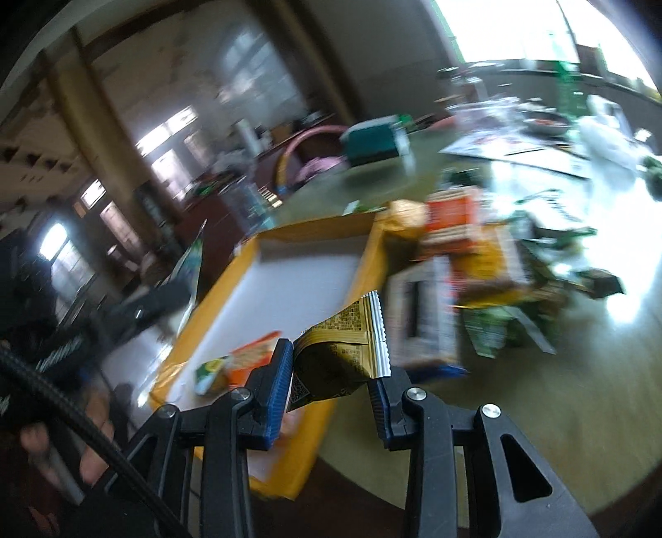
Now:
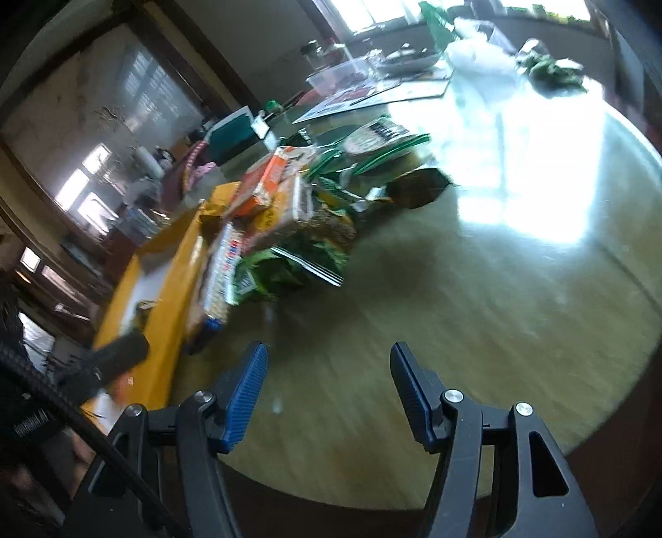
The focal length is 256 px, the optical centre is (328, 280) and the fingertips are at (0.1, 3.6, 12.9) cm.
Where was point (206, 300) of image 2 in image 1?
[442, 343]
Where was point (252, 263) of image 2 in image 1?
[498, 319]
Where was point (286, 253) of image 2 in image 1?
[519, 318]
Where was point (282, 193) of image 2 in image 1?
[488, 243]
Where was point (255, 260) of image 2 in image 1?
[498, 316]
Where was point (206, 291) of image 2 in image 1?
[435, 330]
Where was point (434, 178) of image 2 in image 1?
[616, 286]
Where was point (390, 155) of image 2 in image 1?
[570, 239]
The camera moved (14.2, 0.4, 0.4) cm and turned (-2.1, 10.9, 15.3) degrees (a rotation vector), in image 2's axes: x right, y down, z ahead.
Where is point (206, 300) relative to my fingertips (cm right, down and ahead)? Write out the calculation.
In image 1: (442, 343)
Lens distortion: too large to triangulate
Estimated depth ≈ 16.9 cm
Right of the camera ≈ -8.8 cm
Down from the camera ≈ 1.5 cm
From the fingertips = (right, down, depth) − fingertips = (-8.8, 1.5, 16.9) − (0.1, 3.6, 12.9) = (-8.9, -2.1, 4.0) cm
If I closed now, would that point be between the fingertips? no
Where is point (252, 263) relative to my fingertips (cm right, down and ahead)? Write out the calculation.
In image 1: (498, 319)
Lens distortion: too large to triangulate
Estimated depth ≈ 16.8 cm
Right of the camera = (x − centre x) × depth / focal length = (252 − 328) × 16.8 / 256 = -5.0 cm
Down from the camera = (y − centre y) × depth / focal length = (263 − 280) × 16.8 / 256 = -1.1 cm
From the fingertips = (right, down, depth) − fingertips = (-5.0, -1.1, 16.8) − (0.1, 3.6, 12.9) = (-5.1, -4.7, 3.9) cm
If I closed now, would that point be between the fingertips? no
